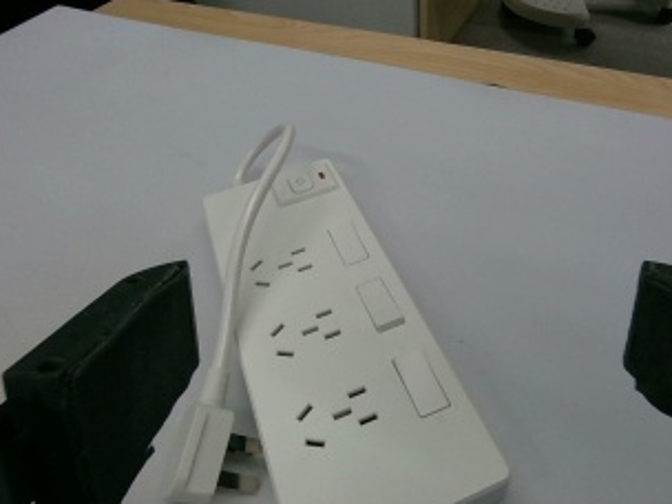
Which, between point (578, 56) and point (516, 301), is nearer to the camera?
point (516, 301)

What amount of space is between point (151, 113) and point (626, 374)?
399mm

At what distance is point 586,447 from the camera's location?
19.9 centimetres

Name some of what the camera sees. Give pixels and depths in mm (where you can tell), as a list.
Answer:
- cord (235, 281)
- white rigid plastic power strip (341, 348): 219 mm

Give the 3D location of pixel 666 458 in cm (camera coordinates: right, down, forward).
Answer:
(13.8, 8.7, 19.2)

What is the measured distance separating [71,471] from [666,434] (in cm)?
22.7

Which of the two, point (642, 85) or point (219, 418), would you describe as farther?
point (642, 85)

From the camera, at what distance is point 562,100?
0.36m

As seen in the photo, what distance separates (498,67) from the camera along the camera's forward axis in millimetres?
444

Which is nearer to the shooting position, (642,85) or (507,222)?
(507,222)

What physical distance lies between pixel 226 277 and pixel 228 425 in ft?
0.23

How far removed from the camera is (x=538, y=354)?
229mm

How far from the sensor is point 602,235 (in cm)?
27.1

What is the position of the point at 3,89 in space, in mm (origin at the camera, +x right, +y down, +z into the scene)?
(-324, -159, 486)

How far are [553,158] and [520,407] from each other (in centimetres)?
18.5

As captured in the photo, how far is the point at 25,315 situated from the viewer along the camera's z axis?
0.949 ft

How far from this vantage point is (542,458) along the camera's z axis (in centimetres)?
19.9

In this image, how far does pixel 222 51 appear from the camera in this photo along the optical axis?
1.584 ft
